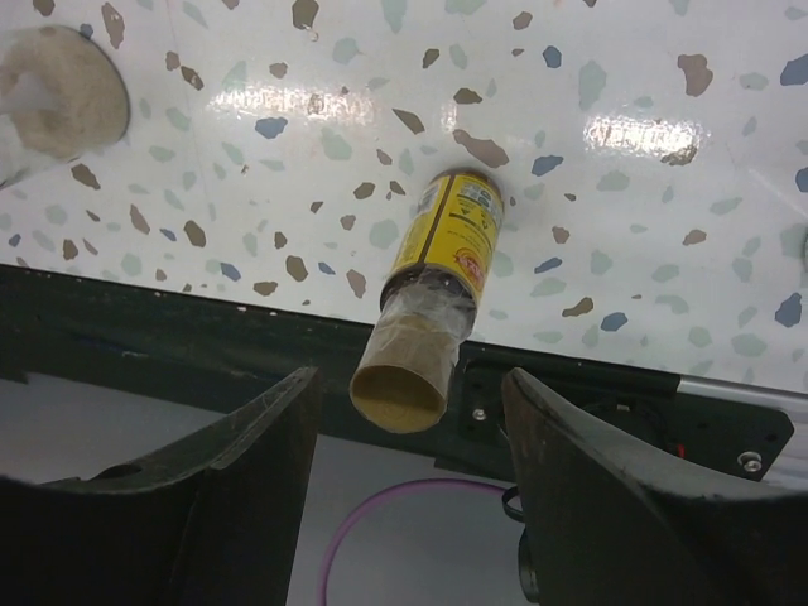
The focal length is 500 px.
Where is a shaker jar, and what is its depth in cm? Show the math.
Location: (63, 94)
Edge pixels: (65, 28), (65, 162)
Size in pixels = 162 - 28 = 134 px
Actual size ~ 7.1 cm
Distance = focal length * actual size / size in pixels = 500 * 7.1 / 134 = 26.5 cm
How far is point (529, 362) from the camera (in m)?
0.322
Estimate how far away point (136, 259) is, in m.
0.347
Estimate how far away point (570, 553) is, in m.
0.079
